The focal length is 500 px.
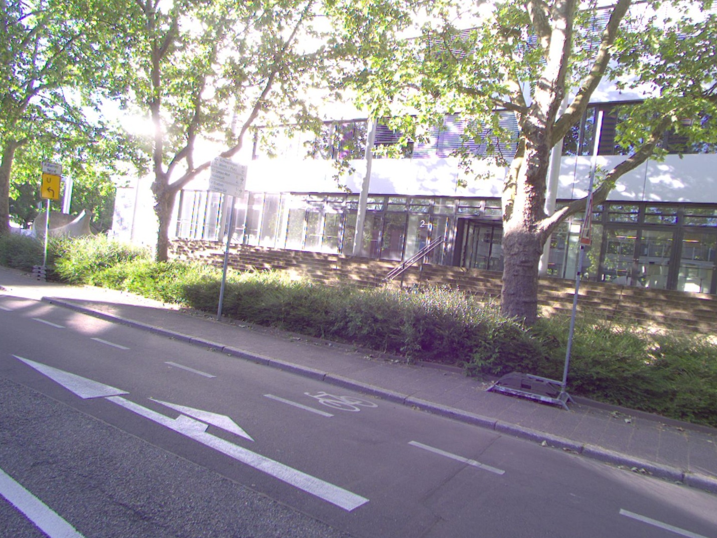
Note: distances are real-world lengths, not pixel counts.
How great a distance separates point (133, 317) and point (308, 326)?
3829 millimetres

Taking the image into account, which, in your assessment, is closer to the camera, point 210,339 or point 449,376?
point 449,376

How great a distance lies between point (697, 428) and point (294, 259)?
16.5m

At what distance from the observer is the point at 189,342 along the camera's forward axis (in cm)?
909

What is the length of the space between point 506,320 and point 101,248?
40.7 ft

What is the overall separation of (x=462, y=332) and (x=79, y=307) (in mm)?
8601

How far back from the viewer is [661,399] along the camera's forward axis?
704 centimetres

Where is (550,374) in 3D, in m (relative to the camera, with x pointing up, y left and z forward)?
(-1.58, -2.98, 7.61)

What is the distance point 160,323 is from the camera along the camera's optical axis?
33.8 feet

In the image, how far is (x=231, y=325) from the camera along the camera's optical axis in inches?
431

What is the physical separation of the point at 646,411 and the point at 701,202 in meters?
13.7

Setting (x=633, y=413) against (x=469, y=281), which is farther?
(x=469, y=281)

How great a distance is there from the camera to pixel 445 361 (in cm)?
866

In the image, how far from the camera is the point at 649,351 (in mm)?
8038

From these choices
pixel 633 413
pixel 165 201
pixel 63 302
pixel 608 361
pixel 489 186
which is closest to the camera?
pixel 633 413

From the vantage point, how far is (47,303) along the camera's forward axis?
11803mm

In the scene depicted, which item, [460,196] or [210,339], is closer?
[210,339]

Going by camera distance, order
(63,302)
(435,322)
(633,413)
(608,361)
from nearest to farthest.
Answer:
(633,413) → (608,361) → (435,322) → (63,302)

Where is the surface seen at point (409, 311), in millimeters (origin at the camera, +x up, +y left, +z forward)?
(-745, -927, 8993)

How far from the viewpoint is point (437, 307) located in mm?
8916

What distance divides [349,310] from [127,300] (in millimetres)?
6587

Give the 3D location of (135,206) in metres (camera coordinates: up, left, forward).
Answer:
(3.49, 12.93, 29.03)

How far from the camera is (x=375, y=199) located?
3043cm
